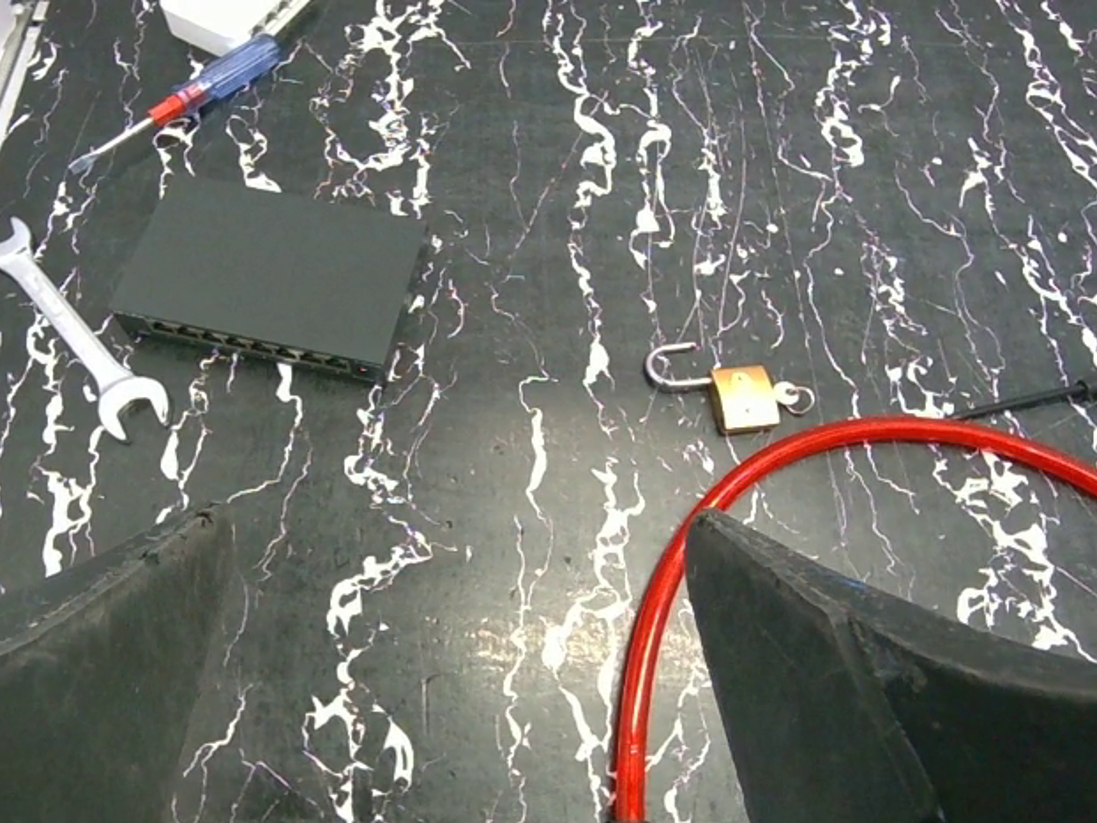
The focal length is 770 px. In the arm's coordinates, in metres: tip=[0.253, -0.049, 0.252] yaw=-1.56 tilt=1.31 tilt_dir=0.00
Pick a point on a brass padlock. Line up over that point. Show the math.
Brass padlock: pixel (744, 396)
Spot straight below the gripper: (450, 677)
Offset right in the image ~ 0.161 m
Offset up in the image ~ 0.146 m
Image right, in the arm's axes = (cos(yaw), sin(yaw)) = (cos(-1.56), sin(-1.56)) = (0.011, -1.000)
Image up, in the arm's axes = (-sin(yaw), cos(yaw)) = (1.000, 0.011)
Move = offset right * image right + offset up * image up = 0.161 * (0.011, -1.000) + 0.146 * (1.000, 0.011) = (0.148, -0.159) m
Target = tip + move = (0.253, -0.049) + (0.148, -0.159) = (0.401, -0.208) m
Length of the move = sqrt(0.148**2 + (-0.159)**2) = 0.217 m
Already lined up (within 0.02 m)? 0.217 >= 0.02, so no
